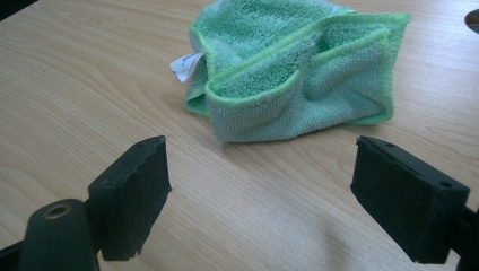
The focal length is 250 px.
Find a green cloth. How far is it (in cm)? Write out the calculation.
Position in the image: (294, 73)
Edges: (194, 71), (392, 71)
Apparent size = 392 - 194 = 198 px
True size ≈ 12.1 cm
Distance from the camera = focal length * true size / apparent size = 250 * 12.1 / 198 = 15.3 cm
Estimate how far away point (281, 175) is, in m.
0.15
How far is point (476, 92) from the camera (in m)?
0.17
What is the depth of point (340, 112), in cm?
15.5
